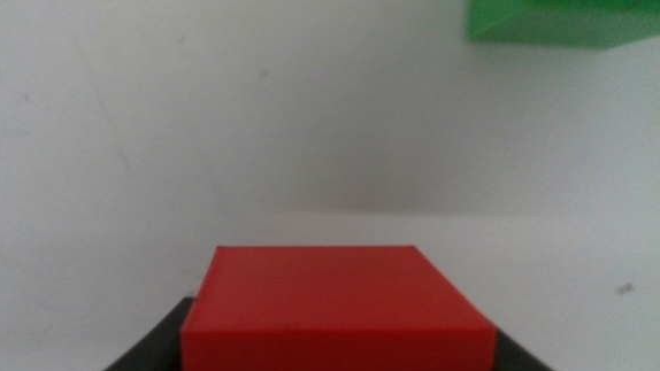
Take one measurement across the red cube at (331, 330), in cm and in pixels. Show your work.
Real span ≈ 5.6 cm
Edge pixels: (182, 330), (495, 330)
Span in pixels = 495 - 182 = 313 px
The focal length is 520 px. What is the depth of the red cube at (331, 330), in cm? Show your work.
Distance from the camera = focal length · real span / span in pixels = 520 · 5.6 / 313 = 9.3 cm
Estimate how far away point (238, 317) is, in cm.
9.1
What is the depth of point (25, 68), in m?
0.177
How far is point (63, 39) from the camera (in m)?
0.176
